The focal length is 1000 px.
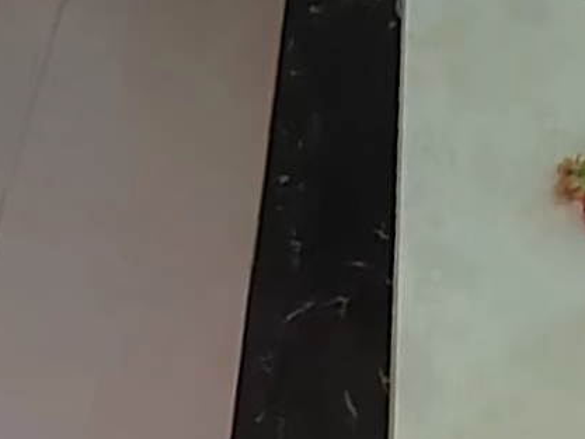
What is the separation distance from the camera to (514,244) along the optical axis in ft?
2.238

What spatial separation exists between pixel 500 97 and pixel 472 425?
275mm

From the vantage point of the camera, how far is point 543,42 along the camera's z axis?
785 mm

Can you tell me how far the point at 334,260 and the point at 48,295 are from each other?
0.378 m

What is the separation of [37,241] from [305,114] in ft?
1.246

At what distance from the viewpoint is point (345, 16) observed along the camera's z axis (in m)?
1.401

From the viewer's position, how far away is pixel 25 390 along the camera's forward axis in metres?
1.319

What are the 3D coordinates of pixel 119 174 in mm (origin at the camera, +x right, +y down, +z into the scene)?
(-236, -62, 1499)

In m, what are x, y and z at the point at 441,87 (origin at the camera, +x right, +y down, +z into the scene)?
(0.115, -0.102, 0.770)

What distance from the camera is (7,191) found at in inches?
54.24

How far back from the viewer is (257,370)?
3.853ft

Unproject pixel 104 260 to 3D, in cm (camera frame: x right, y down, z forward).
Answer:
(-24.6, 5.6, 143.0)

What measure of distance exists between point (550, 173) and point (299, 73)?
29.21 inches

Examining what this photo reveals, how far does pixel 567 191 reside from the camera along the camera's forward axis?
0.691 metres

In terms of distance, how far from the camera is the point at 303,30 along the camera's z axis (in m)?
1.456

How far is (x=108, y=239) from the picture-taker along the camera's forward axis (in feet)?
4.743

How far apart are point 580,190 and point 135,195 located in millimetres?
910

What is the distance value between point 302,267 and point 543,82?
1.769ft
